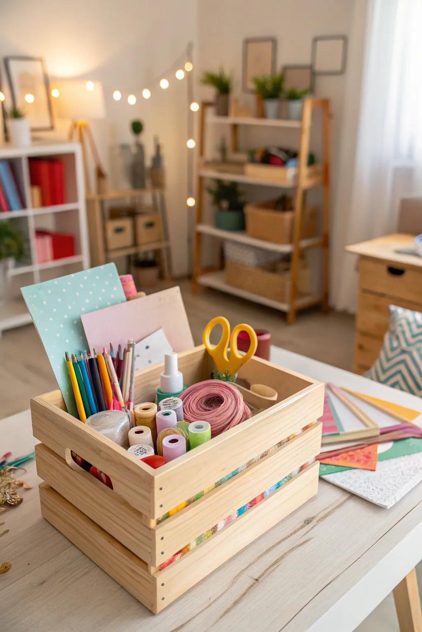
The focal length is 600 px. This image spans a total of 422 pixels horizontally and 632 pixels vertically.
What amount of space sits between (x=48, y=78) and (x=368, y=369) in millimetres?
2521

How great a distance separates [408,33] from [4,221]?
2391mm

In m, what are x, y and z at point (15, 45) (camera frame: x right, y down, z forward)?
(-1.11, -1.54, 3.42)

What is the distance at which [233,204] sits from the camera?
3984 millimetres

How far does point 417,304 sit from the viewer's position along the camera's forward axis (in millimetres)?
2492

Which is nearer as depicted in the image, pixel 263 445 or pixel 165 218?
pixel 263 445

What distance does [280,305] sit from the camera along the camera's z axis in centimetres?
363

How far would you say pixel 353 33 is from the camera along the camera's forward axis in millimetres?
3346

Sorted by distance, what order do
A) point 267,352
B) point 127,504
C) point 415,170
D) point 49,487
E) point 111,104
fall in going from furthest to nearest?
point 111,104, point 415,170, point 267,352, point 49,487, point 127,504

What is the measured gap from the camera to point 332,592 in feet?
2.72

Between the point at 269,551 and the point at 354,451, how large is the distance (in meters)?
0.33

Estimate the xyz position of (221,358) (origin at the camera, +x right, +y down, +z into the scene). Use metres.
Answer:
(0.02, 0.08, 1.14)

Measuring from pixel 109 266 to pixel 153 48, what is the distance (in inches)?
134

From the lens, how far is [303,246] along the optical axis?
3627mm

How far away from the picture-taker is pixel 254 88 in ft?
13.0

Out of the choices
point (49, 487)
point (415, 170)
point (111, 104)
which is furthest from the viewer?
point (111, 104)

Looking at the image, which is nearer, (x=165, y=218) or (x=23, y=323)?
(x=23, y=323)

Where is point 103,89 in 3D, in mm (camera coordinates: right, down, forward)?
(-693, -1467, 3887)

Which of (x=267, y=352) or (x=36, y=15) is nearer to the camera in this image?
(x=267, y=352)

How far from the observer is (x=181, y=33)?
4180 millimetres

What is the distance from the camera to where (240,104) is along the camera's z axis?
4.12 m

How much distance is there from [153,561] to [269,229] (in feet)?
9.74

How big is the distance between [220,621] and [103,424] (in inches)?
12.4
